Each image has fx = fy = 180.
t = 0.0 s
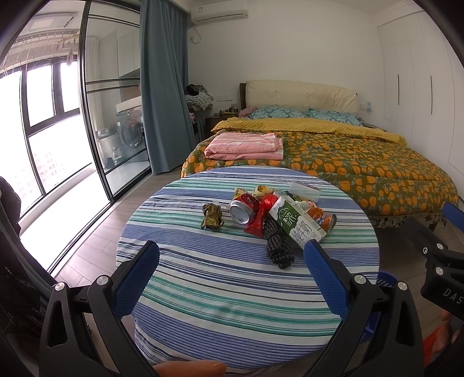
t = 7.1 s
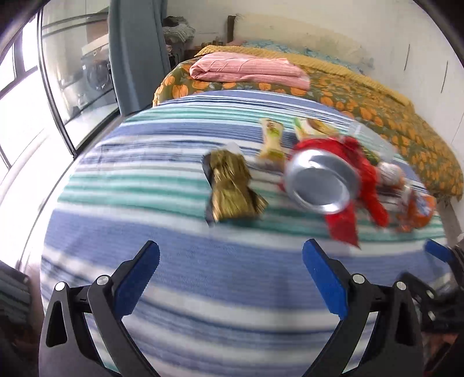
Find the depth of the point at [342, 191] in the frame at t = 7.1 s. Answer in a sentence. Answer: The z-distance from the camera to the point at [342, 191] in the frame at t = 7.1 s is 115 mm.
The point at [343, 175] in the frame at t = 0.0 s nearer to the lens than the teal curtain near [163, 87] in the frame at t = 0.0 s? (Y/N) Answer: Y
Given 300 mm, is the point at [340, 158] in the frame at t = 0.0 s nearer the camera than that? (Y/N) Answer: N
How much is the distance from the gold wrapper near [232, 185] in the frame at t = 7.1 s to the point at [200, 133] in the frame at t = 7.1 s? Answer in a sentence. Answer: In the real scene, the gold wrapper near [232, 185] in the frame at t = 7.1 s and the point at [200, 133] in the frame at t = 7.1 s are separated by 136 mm, point to point.
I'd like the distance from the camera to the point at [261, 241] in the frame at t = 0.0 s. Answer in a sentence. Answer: The point at [261, 241] in the frame at t = 0.0 s lies at roughly 365 mm from the camera.
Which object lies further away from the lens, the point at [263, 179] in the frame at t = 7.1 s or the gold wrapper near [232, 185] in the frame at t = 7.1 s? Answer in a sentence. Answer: When the point at [263, 179] in the frame at t = 7.1 s and the gold wrapper near [232, 185] in the frame at t = 7.1 s are compared by camera distance, the farther is the point at [263, 179] in the frame at t = 7.1 s.
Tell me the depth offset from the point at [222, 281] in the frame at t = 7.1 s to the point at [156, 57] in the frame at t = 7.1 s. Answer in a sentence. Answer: Taking the point at [222, 281] in the frame at t = 7.1 s as the reference, the point at [156, 57] in the frame at t = 7.1 s is farther away by 1119 mm.
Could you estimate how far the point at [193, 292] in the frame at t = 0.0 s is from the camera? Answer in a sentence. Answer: The scene depth at the point at [193, 292] in the frame at t = 0.0 s is 266 mm.
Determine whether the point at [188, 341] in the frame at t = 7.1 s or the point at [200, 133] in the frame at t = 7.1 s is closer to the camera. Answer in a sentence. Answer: Out of the point at [188, 341] in the frame at t = 7.1 s and the point at [200, 133] in the frame at t = 7.1 s, closest to the camera is the point at [188, 341] in the frame at t = 7.1 s.
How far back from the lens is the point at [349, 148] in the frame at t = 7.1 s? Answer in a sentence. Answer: The point at [349, 148] in the frame at t = 7.1 s lies at roughly 99 mm from the camera.
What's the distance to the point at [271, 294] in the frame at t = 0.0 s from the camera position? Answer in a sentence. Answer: The scene depth at the point at [271, 294] in the frame at t = 0.0 s is 253 mm.
